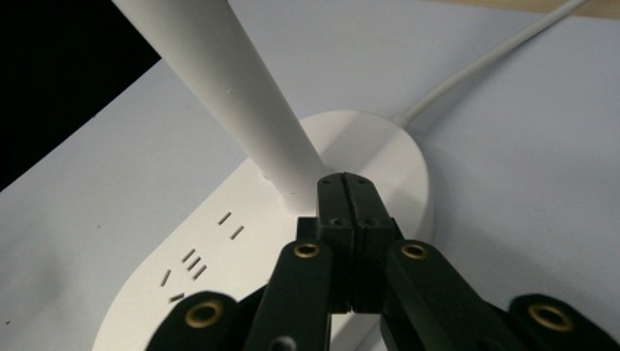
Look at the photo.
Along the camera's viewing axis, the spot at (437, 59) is 0.20 m out.
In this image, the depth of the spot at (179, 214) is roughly 0.22 m.
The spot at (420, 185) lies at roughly 0.13 m from the camera.
